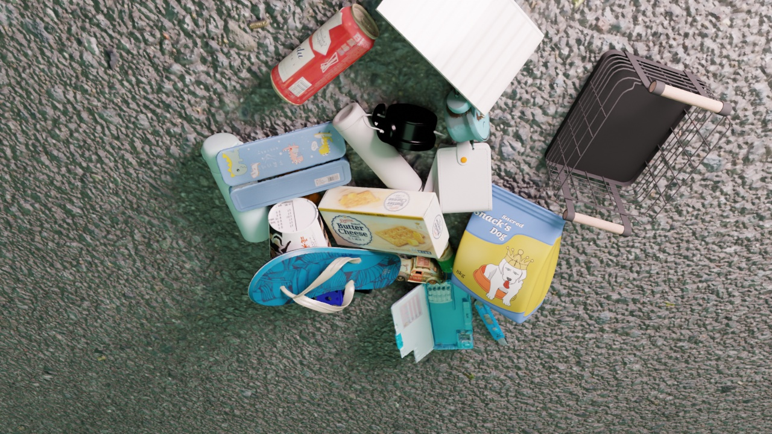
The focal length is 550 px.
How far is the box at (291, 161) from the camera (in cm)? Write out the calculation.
Opposite edges: (222, 181), (345, 147)
Actual span across the line of sight ≈ 21.1 cm
Span in pixels = √((345 − 222)² + (181 − 147)²) = 128 px
Distance = focal length × actual span / span in pixels = 550 × 21.1 / 128 = 90.7 cm
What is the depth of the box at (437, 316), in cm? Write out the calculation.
Opposite edges: (392, 319), (472, 319)
Actual span across the line of sight ≈ 16.8 cm
Span in pixels = 472 − 392 = 80 px
Distance = focal length × actual span / span in pixels = 550 × 16.8 / 80 = 115.5 cm
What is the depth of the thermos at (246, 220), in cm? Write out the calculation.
Opposite edges: (214, 134), (267, 240)
Actual span across the line of sight ≈ 20.7 cm
Span in pixels = √((267 − 214)² + (240 − 134)²) = 119 px
Distance = focal length × actual span / span in pixels = 550 × 20.7 / 119 = 95.7 cm
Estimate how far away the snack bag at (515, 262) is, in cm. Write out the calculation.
Opposite edges: (541, 206), (491, 308)
Actual span across the line of sight ≈ 19.6 cm
Span in pixels = √((541 − 491)² + (308 − 206)²) = 114 px
Distance = focal length × actual span / span in pixels = 550 × 19.6 / 114 = 94.6 cm
